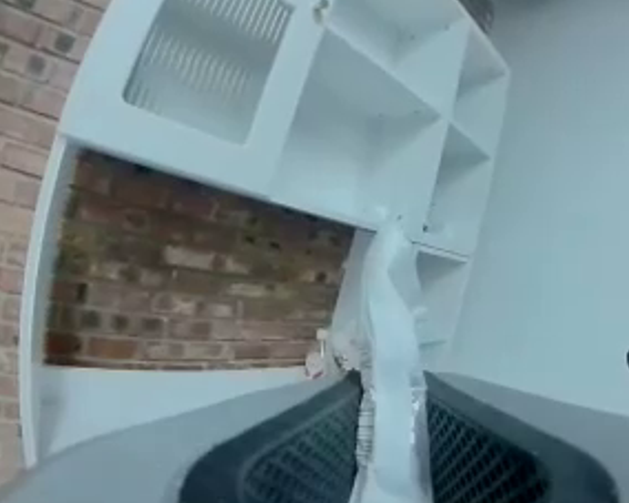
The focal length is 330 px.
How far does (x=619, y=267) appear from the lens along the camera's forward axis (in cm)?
80.1

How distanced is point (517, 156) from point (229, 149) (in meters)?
1.155

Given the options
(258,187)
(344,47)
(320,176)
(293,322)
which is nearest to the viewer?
(258,187)

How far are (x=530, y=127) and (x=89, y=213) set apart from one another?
145.5 cm

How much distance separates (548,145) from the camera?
3.383 ft

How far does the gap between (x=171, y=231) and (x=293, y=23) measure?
51.6 cm

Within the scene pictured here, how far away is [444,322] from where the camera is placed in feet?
3.147

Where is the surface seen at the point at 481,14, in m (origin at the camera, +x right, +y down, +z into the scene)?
(0.770, -1.149, 1.236)

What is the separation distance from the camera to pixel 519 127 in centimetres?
113.0

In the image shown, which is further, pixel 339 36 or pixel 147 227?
pixel 147 227

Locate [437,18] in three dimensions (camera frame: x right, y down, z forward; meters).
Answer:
(0.321, -0.649, 0.752)

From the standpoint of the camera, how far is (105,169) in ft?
2.135

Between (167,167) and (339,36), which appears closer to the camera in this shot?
(167,167)

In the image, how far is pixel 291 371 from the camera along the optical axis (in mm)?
946

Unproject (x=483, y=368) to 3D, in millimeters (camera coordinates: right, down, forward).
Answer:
(606, 452, 1112)

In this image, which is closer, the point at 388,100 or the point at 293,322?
the point at 388,100

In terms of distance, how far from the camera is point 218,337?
34.84 inches

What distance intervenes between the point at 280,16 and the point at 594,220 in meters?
1.121

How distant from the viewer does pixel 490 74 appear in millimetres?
908

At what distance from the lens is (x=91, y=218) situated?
66.0 cm

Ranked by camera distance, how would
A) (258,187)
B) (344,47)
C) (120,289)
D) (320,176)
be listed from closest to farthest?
1. (258,187)
2. (344,47)
3. (120,289)
4. (320,176)

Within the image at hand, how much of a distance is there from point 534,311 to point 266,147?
104.3 centimetres

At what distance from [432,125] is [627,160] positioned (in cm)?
76.4
